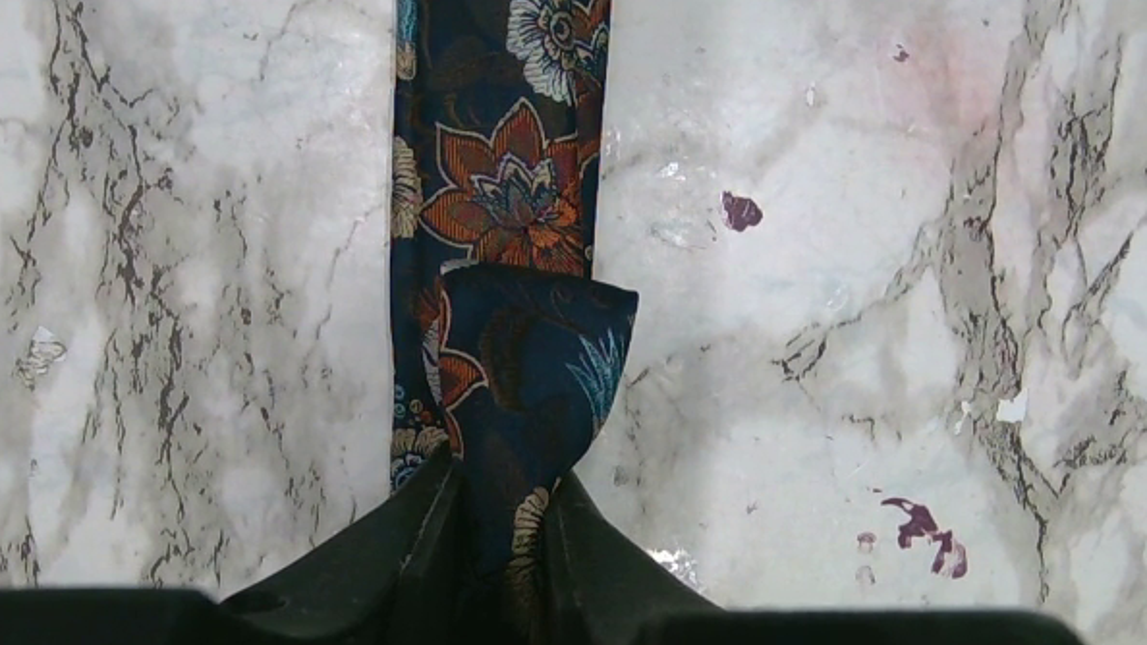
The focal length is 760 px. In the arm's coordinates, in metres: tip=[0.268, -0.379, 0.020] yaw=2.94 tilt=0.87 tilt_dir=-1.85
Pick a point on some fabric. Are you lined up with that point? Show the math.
Fabric: pixel (510, 344)
Where the gripper would land, going straight down: (501, 477)
Gap right in the picture ~ 0.000 m
Gap up in the picture ~ 0.025 m
Picture right, in the arm's axes = (cos(yaw), sin(yaw)) = (cos(2.94), sin(2.94)) = (-0.980, 0.200)
Picture up, in the arm's axes = (-sin(yaw), cos(yaw)) = (-0.200, -0.980)
Move = gap right * picture right + gap up * picture up = 0.000 * (-0.980, 0.200) + 0.025 * (-0.200, -0.980) = (-0.005, -0.025) m
Goal = tip + move = (0.268, -0.379) + (-0.005, -0.025) = (0.263, -0.404) m
Distance to move = sqrt((-0.005)**2 + (-0.025)**2) = 0.025 m
Lined up (within 0.02 m)? 0.025 >= 0.02, so no
